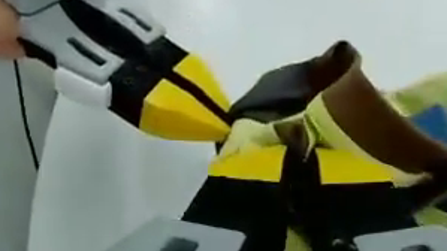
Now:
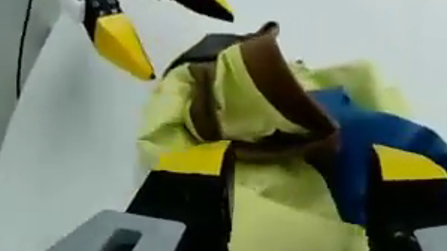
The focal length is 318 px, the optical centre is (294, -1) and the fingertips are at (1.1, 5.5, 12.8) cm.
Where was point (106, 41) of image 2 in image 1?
[159, 118]
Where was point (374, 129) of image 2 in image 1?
out of view
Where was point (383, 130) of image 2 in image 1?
out of view
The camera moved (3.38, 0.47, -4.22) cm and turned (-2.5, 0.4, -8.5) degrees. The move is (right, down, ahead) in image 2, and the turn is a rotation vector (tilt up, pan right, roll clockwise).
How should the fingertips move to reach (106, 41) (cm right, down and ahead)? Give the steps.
Same point in image 1: (159, 118)
Lens distortion: too large to triangulate
Estimated depth ≈ 15.2 cm
Right of the camera ≈ -10.3 cm
Down from the camera ≈ 2.3 cm
From the fingertips = (right, down, depth) - fingertips = (-10.3, 2.3, 15.2) - (1.1, 5.5, 12.8) = (-11.4, -3.2, 2.4) cm
Between the fingers? no
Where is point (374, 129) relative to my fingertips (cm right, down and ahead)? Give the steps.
Same point in image 1: out of view, so can't triangulate
Estimated depth ≈ 14.6 cm
Right of the camera ≈ 4.0 cm
Down from the camera ≈ 6.5 cm
From the fingertips = (right, down, depth) - fingertips = (4.0, 6.5, 14.6) - (1.1, 5.5, 12.8) = (2.9, 1.0, 1.8) cm
Between the fingers? no
